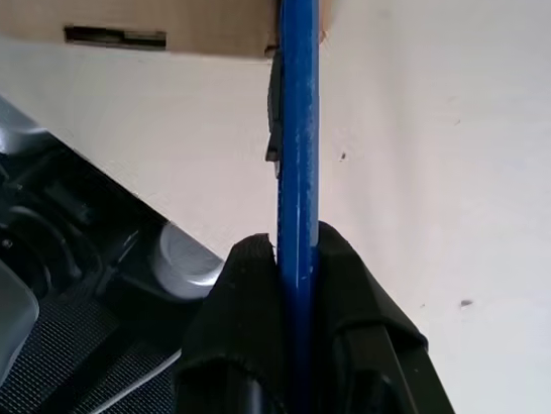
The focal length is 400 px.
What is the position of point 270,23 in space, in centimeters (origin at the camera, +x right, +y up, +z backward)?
(-0.1, 4.3, -9.4)

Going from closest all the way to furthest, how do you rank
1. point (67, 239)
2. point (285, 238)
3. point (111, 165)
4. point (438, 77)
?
point (285, 238) → point (438, 77) → point (111, 165) → point (67, 239)

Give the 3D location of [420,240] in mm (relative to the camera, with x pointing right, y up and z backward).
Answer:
(69, -16, -193)

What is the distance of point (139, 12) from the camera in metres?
0.099

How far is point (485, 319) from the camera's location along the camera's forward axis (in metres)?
0.200

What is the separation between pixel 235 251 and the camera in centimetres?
7.7

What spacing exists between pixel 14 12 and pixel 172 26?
4.6 cm

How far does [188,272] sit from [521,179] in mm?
256

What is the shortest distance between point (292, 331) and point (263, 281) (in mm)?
10

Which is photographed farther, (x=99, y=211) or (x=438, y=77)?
(x=99, y=211)

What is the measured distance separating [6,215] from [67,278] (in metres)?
0.069

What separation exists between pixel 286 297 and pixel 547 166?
145 mm

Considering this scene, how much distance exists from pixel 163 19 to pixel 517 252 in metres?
0.173

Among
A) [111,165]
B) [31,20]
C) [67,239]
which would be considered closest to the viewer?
[31,20]

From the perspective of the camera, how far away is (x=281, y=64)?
7.8cm

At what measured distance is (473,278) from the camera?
0.632 ft

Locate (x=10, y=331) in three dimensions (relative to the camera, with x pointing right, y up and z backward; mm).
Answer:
(-165, -78, -241)

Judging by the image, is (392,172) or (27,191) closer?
(392,172)

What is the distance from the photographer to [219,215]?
0.701 feet

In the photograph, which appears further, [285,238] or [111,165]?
[111,165]

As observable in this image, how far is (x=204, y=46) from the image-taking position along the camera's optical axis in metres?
0.100

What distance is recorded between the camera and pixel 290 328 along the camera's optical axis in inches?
2.70

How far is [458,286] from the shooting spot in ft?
0.645
